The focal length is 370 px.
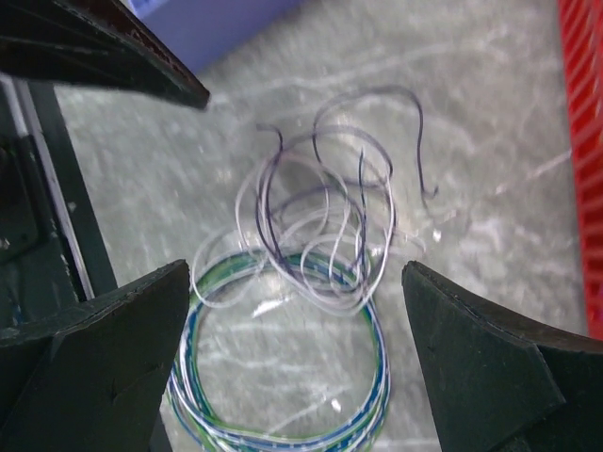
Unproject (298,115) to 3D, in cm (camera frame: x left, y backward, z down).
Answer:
(0.9, -31.0, -9.1)

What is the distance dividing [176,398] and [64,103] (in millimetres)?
307

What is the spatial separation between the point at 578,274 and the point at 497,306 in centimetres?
20.1

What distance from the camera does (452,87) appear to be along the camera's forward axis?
0.939 ft

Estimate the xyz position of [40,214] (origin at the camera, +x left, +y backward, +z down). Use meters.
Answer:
(0.254, -0.346, -0.009)

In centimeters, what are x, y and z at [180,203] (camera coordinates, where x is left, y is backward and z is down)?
(11.1, -32.1, -1.8)

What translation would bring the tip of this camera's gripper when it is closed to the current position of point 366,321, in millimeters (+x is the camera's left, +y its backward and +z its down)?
(-48, -121, 53)

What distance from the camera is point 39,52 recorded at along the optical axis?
14.1 cm

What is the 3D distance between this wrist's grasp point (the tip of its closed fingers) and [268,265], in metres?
0.15

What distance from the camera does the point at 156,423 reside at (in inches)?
11.52

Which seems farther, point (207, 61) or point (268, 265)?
point (207, 61)

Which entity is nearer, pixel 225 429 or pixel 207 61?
pixel 225 429

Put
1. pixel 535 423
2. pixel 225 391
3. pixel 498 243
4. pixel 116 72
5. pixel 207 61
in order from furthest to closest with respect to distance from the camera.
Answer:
pixel 207 61, pixel 225 391, pixel 498 243, pixel 116 72, pixel 535 423

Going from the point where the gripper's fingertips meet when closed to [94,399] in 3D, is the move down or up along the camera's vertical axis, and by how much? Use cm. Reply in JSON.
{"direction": "down", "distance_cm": 2.2}

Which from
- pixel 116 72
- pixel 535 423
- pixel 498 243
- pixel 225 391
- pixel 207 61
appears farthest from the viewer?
pixel 207 61

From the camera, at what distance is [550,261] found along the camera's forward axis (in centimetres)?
25.1

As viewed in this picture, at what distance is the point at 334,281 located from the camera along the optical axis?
0.915ft

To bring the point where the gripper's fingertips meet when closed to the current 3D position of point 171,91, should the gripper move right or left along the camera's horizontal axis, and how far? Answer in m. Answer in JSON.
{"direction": "left", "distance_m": 0.053}

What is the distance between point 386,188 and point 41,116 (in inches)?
14.00

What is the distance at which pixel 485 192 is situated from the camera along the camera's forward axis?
268 millimetres

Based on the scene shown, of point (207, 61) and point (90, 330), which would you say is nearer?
point (90, 330)

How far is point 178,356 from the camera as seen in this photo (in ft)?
0.95

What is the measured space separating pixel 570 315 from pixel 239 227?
0.24 meters

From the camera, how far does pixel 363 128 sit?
0.972 ft

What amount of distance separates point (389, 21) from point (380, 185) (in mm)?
143

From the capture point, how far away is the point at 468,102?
282mm

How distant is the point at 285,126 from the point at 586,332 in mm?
263
